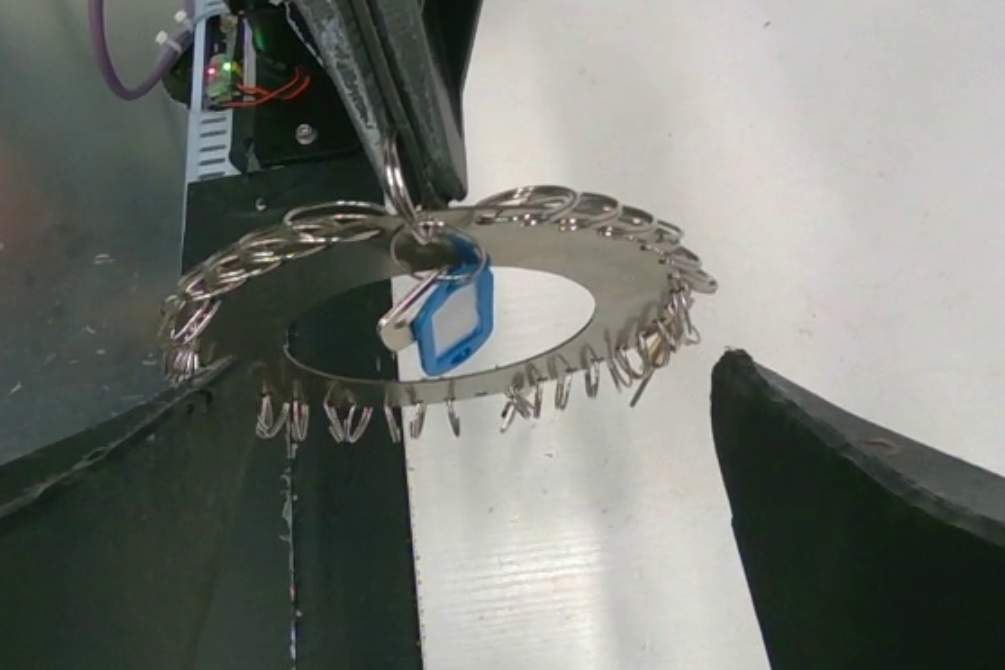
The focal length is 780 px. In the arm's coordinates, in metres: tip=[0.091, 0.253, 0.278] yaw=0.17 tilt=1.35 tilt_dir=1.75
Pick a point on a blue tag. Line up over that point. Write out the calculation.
Blue tag: pixel (451, 325)
Going straight down, the gripper lands at: (520, 561)
Gap right in the picture ≈ -0.008 m
Gap up in the picture ≈ 0.020 m
Picture right, in the arm's axes = (cos(yaw), sin(yaw)) = (cos(0.17), sin(0.17)) = (0.986, 0.169)
Picture up, in the arm's axes = (-sin(yaw), cos(yaw)) = (-0.169, 0.986)
Move = gap right * picture right + gap up * picture up = -0.008 * (0.986, 0.169) + 0.020 * (-0.169, 0.986) = (-0.011, 0.018) m
New position = tip + move = (0.091, 0.253) + (-0.011, 0.018) = (0.080, 0.271) m
Length of the move = sqrt((-0.011)^2 + 0.018^2) = 0.021 m
Lined up before moving (within 0.02 m)? 0.021 >= 0.02, so no
